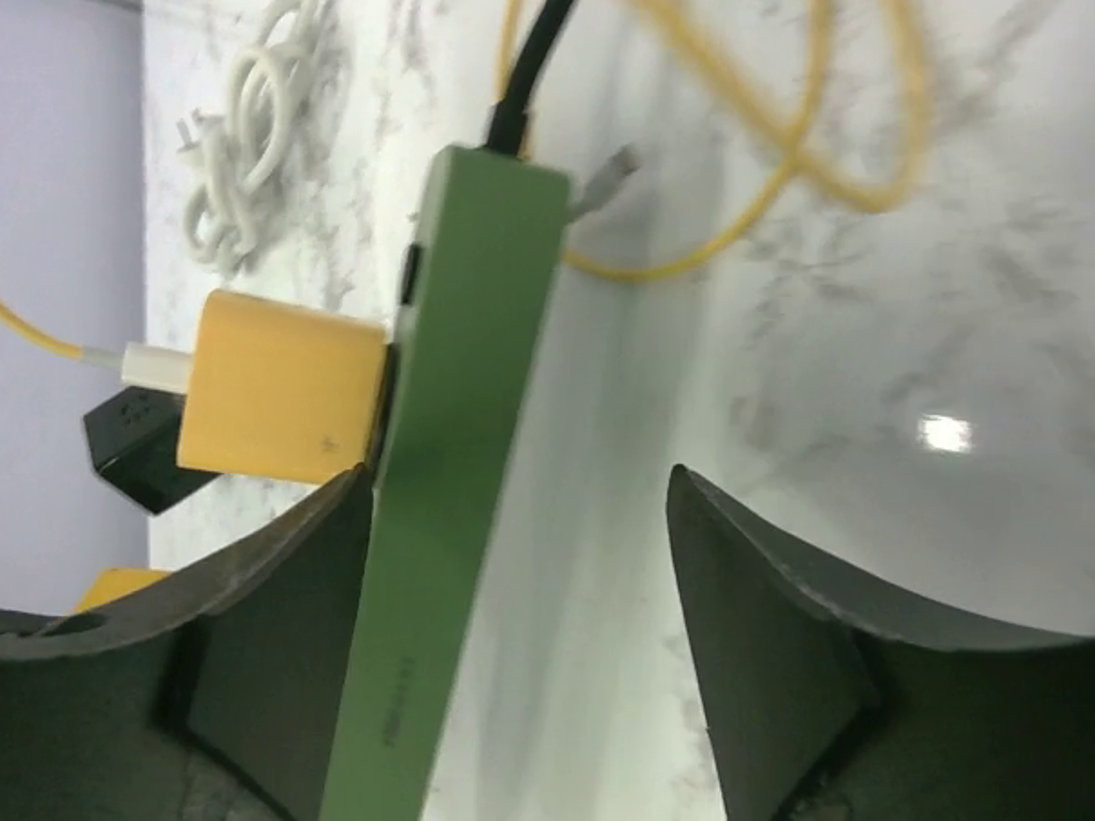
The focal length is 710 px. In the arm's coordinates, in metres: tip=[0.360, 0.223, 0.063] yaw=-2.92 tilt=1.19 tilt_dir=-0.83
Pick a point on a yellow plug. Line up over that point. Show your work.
Yellow plug: pixel (287, 376)
Where the gripper would land: (675, 477)
Gap right in the image ≈ -0.043 m
Gap up in the image ≈ 0.024 m
Image right, in the arm's axes = (cos(yaw), sin(yaw)) = (cos(-2.92), sin(-2.92)) = (-0.976, -0.220)
Image up, in the arm's axes = (-sin(yaw), cos(yaw)) = (0.220, -0.976)
Move = gap right · image right + gap up · image up = -0.043 · (-0.976, -0.220) + 0.024 · (0.220, -0.976) = (0.047, -0.014) m
New position = tip + move = (0.360, 0.223) + (0.047, -0.014) = (0.407, 0.209) m
Length of the move = √(0.047² + (-0.014)²) = 0.049 m
Lined up before the move (within 0.02 m)? 0.049 ≥ 0.02, so no
